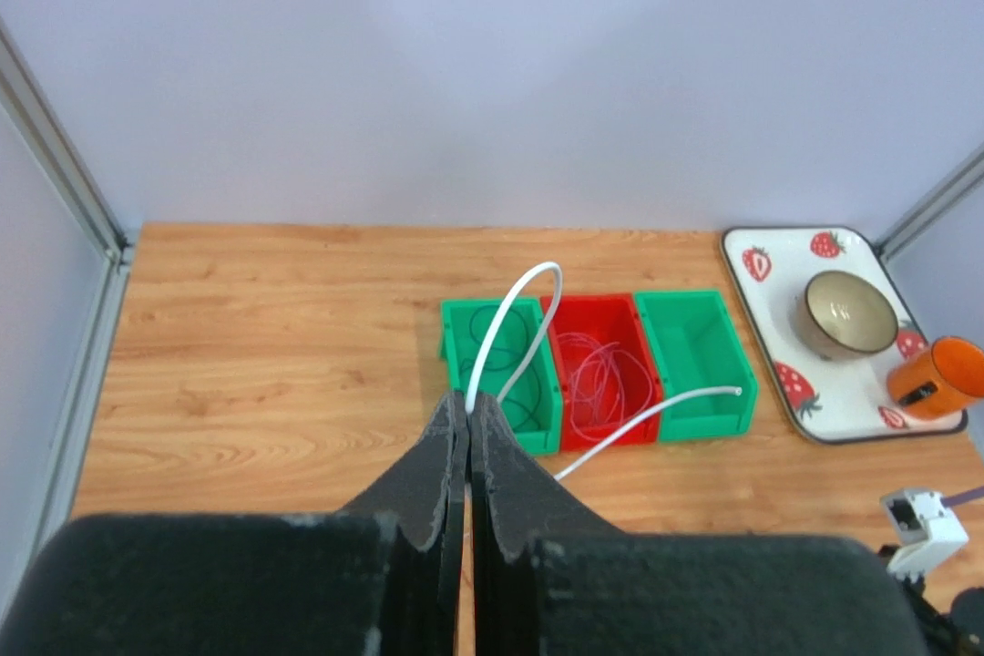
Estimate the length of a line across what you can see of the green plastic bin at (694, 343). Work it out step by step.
Actual size ≈ 18.5 cm
Opposite edges: (686, 290), (712, 437)
Apparent size = √((712 - 686)² + (437 - 290)²) = 149 px
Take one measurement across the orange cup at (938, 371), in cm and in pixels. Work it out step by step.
Actual size ≈ 8.6 cm
Opposite edges: (926, 348), (958, 410)
Apparent size = √((958 - 926)² + (410 - 348)²) = 70 px
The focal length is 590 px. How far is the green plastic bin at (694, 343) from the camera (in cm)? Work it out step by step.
Depth = focal length × actual size / apparent size = 590 × 18.5 / 149 = 73.3 cm
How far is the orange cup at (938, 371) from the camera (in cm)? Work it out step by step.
Depth = focal length × actual size / apparent size = 590 × 8.6 / 70 = 72.5 cm
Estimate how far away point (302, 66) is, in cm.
61.8
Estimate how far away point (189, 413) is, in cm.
67.0
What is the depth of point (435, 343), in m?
0.76
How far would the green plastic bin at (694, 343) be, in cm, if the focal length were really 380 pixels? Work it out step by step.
Depth = focal length × actual size / apparent size = 380 × 18.5 / 149 = 47.2 cm
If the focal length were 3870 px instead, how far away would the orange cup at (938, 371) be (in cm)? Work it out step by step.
Depth = focal length × actual size / apparent size = 3870 × 8.6 / 70 = 475.5 cm
